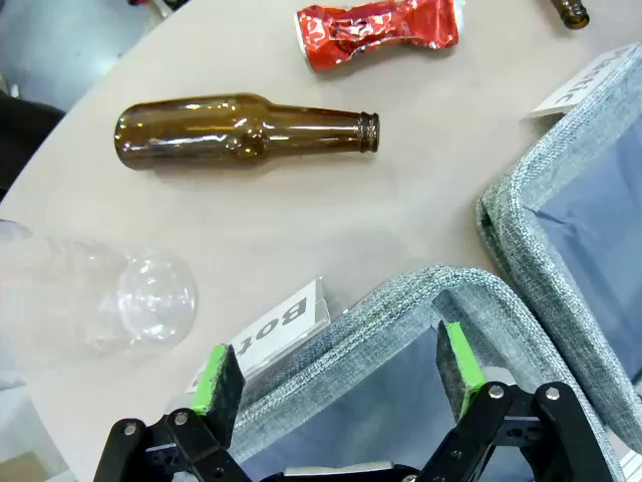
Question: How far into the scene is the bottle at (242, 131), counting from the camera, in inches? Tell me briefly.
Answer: Estimated at 8.8 inches.

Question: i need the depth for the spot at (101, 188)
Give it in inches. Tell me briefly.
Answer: Depth: 11.5 inches.

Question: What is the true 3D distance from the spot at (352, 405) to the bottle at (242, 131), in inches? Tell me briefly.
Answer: My estimate is 7.8 inches.

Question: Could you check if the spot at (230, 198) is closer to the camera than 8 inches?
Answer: No

